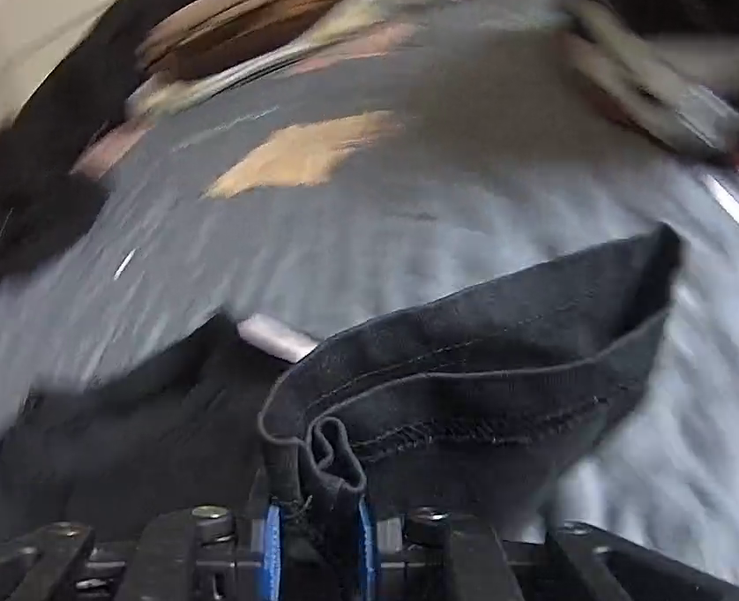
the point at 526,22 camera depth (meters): 0.906
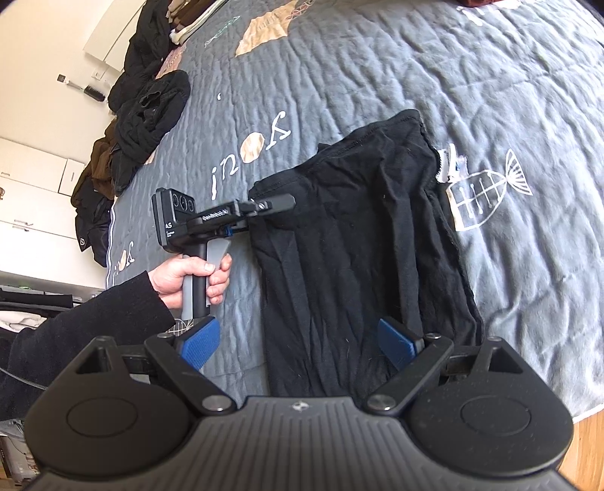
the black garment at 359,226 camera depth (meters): 0.309
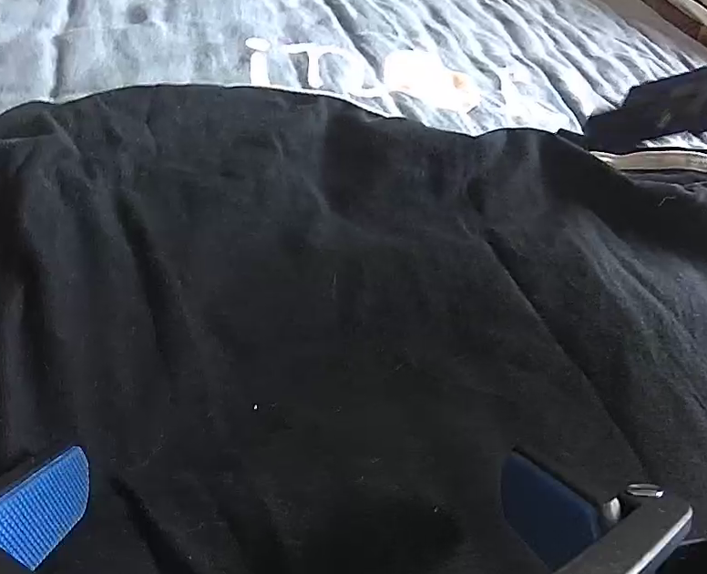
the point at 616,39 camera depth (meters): 0.548
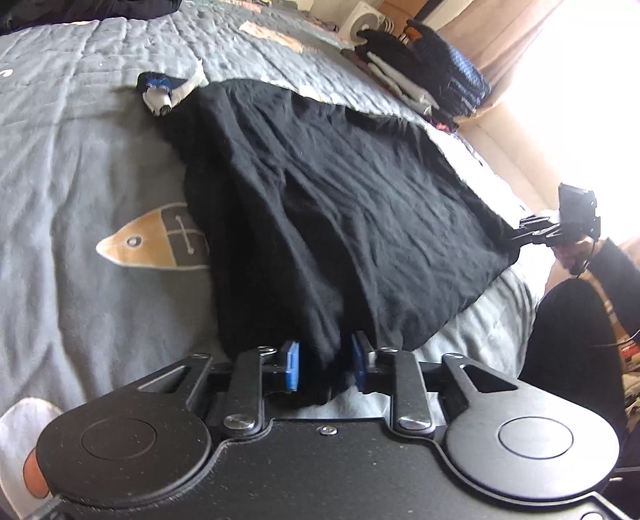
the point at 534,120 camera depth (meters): 1.288
